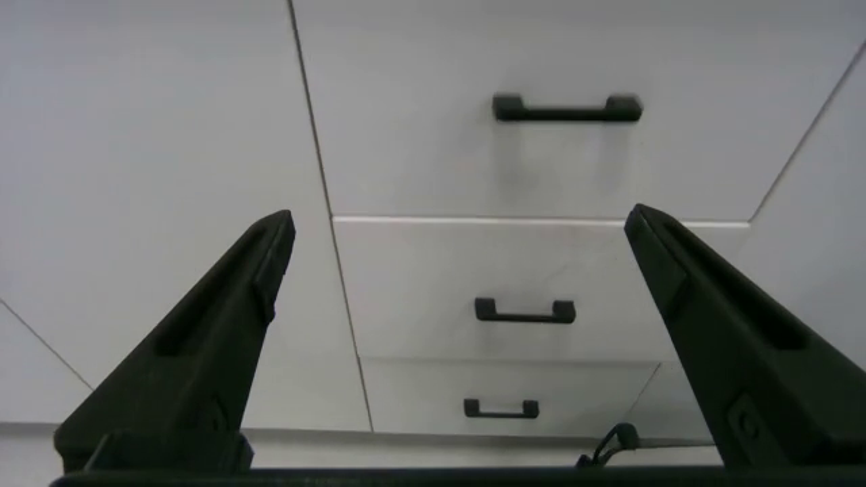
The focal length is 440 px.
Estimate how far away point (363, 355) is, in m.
0.526
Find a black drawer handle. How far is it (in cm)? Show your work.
Position in the image: (620, 110)
Edges: (493, 107), (641, 109)
Size in the image = √((641 − 493)² + (109 − 107)²) = 148 px
Real size ≈ 10.4 cm
Depth = focal length × real size ÷ size in the image = 440 × 10.4 ÷ 148 = 30.9 cm
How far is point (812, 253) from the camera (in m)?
0.424
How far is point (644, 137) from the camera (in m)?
0.341
